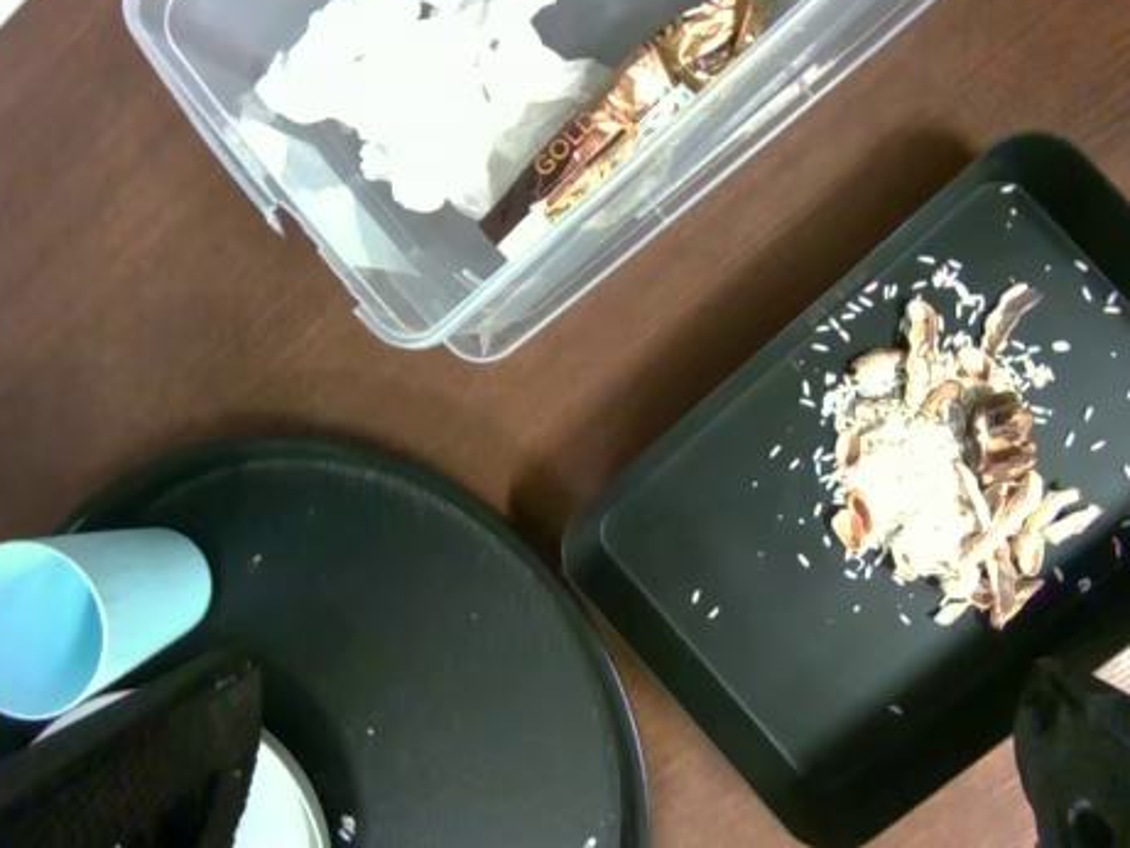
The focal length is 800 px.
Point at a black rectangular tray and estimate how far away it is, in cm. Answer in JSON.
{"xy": [849, 699], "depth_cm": 36.8}
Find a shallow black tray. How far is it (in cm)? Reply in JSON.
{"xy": [447, 709], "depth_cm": 39.6}
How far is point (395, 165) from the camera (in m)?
0.353
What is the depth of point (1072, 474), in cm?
34.8
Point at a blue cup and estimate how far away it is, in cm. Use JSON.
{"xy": [69, 604], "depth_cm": 37.1}
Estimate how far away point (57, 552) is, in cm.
33.6
